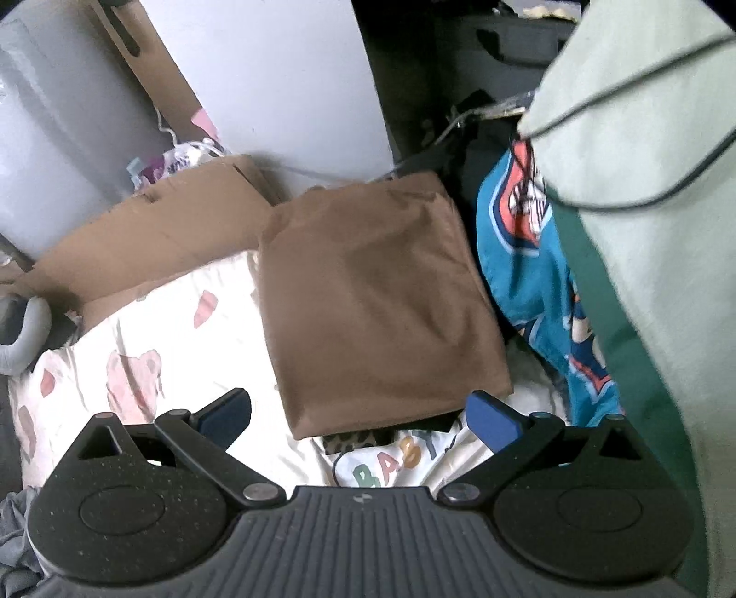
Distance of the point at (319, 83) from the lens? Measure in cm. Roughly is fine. 36 cm.
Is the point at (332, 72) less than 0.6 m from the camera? Yes.
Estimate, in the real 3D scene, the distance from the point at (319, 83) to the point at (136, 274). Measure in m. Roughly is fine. 0.60 m.
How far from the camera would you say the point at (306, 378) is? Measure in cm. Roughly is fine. 38 cm.
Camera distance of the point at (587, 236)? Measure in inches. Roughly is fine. 7 in.
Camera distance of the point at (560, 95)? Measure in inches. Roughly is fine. 6 in.
